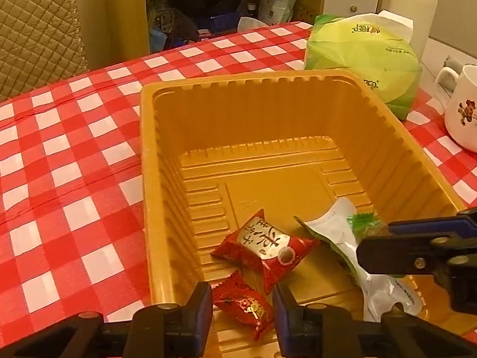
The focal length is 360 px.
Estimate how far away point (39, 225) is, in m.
0.276
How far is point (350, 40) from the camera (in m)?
0.365
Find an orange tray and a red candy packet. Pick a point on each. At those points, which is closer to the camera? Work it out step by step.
Orange tray: pixel (281, 144), depth ≈ 35.9 cm
Red candy packet: pixel (268, 251), depth ≈ 23.6 cm
Depths: 23.6 < 35.9
Answer: red candy packet
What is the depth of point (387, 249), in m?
0.164
